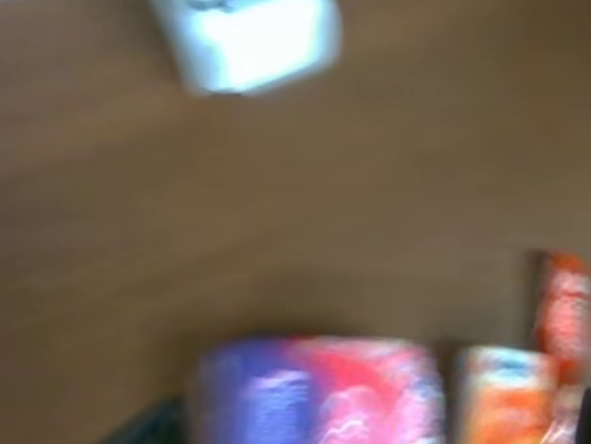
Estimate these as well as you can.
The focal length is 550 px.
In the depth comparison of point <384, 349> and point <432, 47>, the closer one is point <384, 349>.
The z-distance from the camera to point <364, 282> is 0.38 meters.
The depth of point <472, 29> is 0.44 meters.
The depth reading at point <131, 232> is 0.38 meters.
